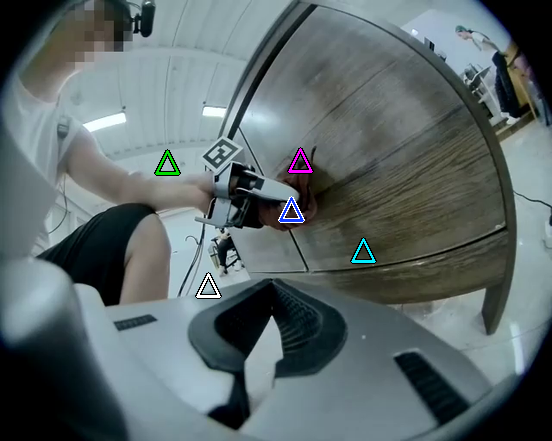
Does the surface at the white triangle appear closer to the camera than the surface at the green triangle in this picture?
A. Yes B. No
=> A
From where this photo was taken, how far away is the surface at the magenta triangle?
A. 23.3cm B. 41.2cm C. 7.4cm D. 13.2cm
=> A
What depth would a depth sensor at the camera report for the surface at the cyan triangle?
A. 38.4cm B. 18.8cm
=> B
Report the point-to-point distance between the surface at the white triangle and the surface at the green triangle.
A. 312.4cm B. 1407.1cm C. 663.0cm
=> A
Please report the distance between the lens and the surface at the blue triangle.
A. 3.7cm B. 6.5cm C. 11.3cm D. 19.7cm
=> D
